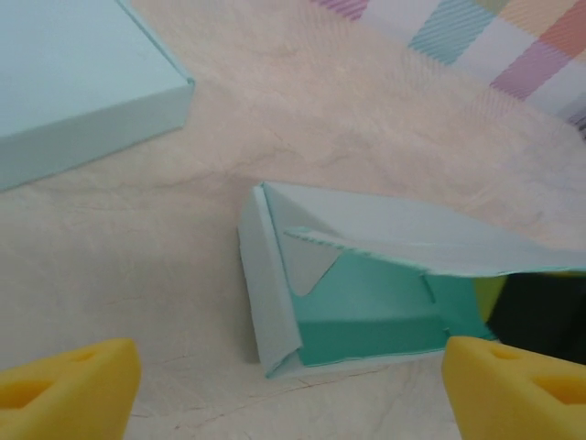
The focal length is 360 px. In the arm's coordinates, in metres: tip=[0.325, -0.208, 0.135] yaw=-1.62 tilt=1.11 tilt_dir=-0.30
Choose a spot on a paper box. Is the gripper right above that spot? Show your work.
Paper box: pixel (92, 84)
Spot straight below the gripper: (186, 410)
Error right in the picture ≈ -0.086 m
Error up in the picture ≈ 0.154 m
Picture right, in the arm's axes = (cos(yaw), sin(yaw)) = (cos(-1.62), sin(-1.62)) = (-0.049, -0.999)
Picture up, in the arm's axes = (-sin(yaw), cos(yaw)) = (0.999, -0.049)
Move = error right × picture right + error up × picture up = -0.086 × (-0.049, -0.999) + 0.154 × (0.999, -0.049) = (0.158, 0.078) m
Target = tip + move = (0.325, -0.208) + (0.158, 0.078) = (0.483, -0.130) m
Distance to move = √(0.158² + 0.078²) = 0.176 m
Lined up (within 0.02 m)? 0.176 ≥ 0.02, so no
